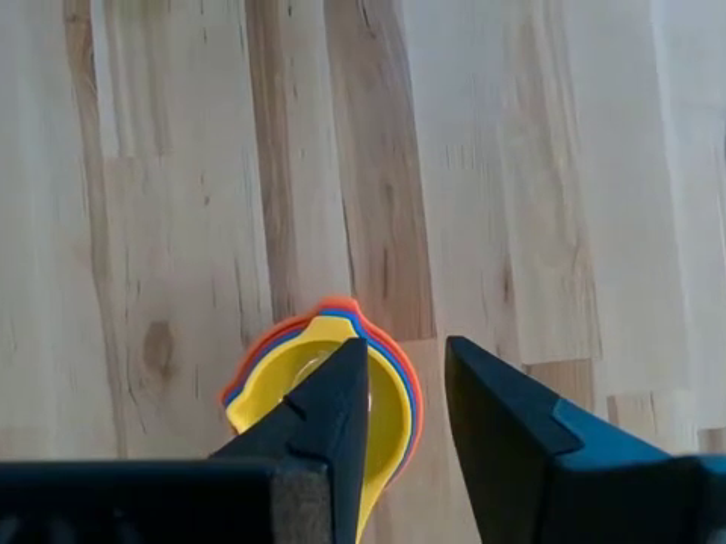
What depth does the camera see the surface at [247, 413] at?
20.9 cm

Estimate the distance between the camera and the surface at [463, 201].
26.8 cm

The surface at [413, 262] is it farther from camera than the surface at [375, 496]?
Yes

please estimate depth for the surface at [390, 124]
27.1 cm

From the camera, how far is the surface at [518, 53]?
26.9 cm

